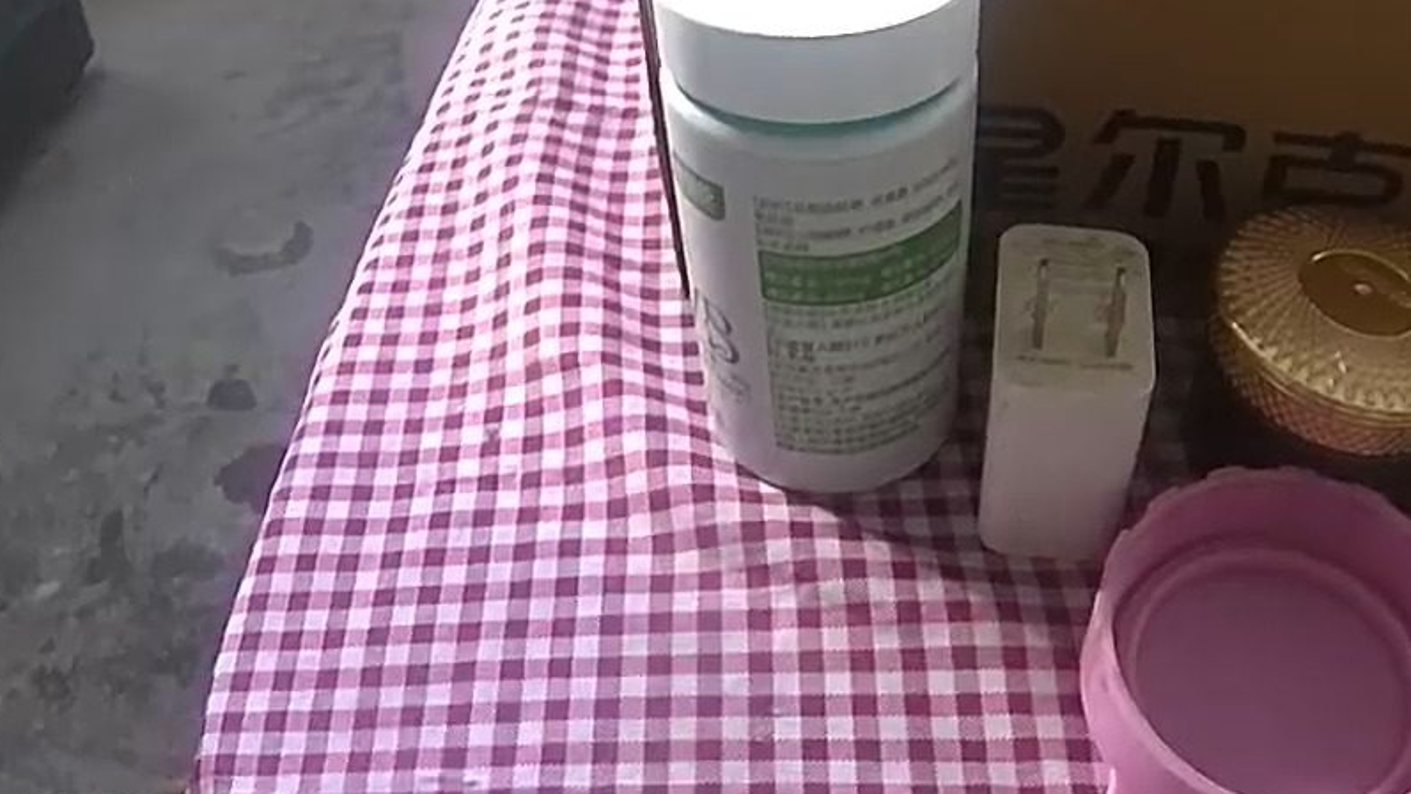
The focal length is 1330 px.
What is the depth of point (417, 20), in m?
1.156
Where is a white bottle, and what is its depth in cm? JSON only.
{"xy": [814, 18], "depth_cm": 17.0}
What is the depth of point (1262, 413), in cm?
21.9
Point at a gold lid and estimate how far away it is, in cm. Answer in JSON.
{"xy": [1356, 339], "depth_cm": 21.2}
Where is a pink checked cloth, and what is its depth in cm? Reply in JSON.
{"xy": [706, 778], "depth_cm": 21.5}
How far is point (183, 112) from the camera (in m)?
1.093
